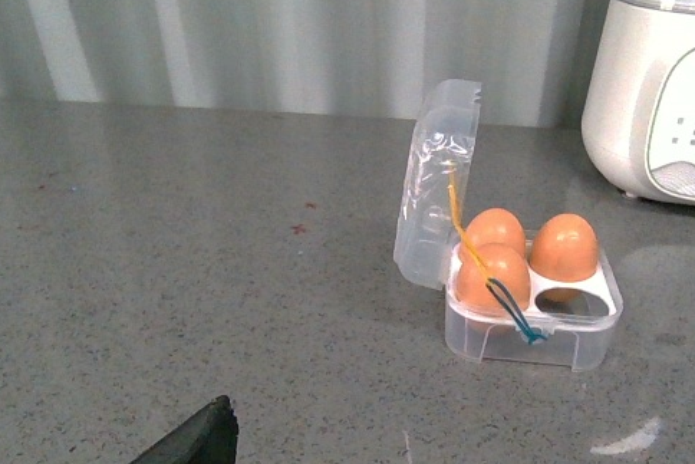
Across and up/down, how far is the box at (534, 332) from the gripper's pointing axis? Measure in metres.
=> right 0.054 metres / down 0.101 metres
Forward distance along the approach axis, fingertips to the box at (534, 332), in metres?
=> 0.180 metres
